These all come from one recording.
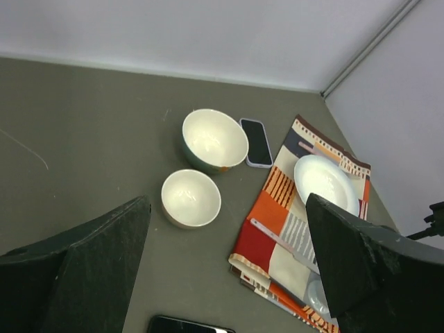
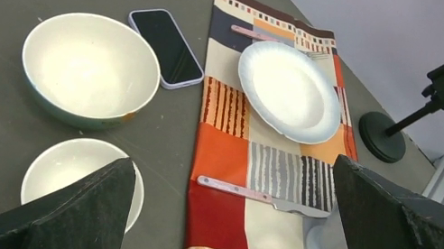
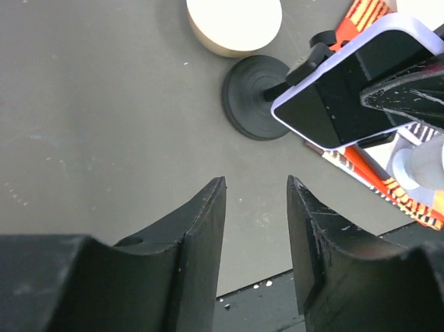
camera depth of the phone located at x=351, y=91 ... 205 mm
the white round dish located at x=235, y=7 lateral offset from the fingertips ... 25 mm to the left
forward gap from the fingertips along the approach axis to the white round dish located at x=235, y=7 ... 268 mm
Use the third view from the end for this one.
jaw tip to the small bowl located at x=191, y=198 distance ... 414 mm
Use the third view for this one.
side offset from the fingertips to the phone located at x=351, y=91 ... 64 mm to the right
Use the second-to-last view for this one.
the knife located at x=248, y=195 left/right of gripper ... right
